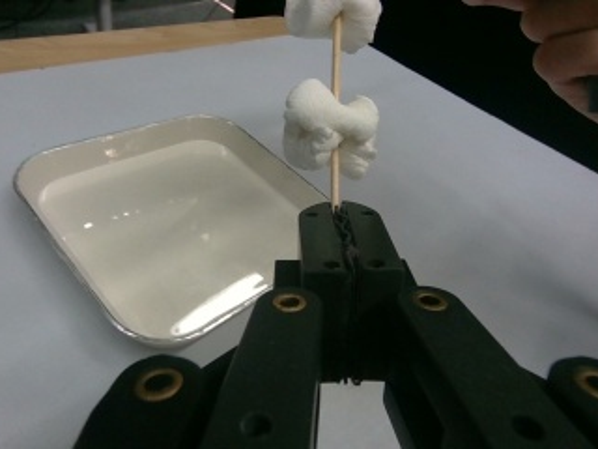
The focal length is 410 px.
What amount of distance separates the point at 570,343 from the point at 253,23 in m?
0.514

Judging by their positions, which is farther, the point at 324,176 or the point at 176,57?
the point at 176,57

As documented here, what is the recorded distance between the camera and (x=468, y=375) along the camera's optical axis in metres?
0.055

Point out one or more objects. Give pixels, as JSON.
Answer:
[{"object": "wooden skewer", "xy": [333, 92]}]

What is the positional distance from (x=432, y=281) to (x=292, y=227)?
0.324 feet

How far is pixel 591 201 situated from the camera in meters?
0.401

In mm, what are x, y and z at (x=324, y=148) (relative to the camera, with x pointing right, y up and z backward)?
(6, 17, -92)

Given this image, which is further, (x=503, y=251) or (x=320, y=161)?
(x=503, y=251)

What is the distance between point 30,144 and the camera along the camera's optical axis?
0.865ft

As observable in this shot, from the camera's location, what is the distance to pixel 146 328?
19.4 cm

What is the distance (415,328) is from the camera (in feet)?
0.215

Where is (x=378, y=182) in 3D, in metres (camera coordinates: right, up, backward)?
(0.065, 0.034, -0.331)

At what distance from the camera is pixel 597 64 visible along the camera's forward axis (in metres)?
0.155

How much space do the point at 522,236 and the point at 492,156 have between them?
121 millimetres

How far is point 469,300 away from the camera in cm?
26.2

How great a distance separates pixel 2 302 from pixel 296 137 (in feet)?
0.574

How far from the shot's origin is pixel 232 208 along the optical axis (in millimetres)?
265

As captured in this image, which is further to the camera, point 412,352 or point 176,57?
point 176,57
